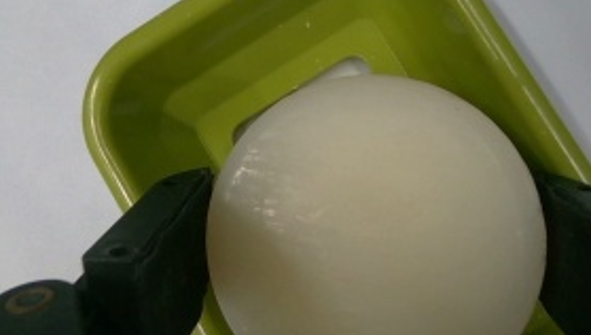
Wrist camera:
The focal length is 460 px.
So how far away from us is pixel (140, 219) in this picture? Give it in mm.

Approx. 76 mm.

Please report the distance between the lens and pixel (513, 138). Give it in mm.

Approx. 101 mm.

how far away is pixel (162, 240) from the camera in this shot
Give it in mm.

Approx. 71 mm.

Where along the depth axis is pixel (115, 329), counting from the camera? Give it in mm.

Approx. 67 mm.

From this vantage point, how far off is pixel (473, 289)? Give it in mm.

Approx. 75 mm.

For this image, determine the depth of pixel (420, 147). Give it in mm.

Approx. 75 mm.

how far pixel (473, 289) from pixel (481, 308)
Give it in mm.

Approx. 4 mm.

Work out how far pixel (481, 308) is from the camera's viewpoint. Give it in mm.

Approx. 75 mm.

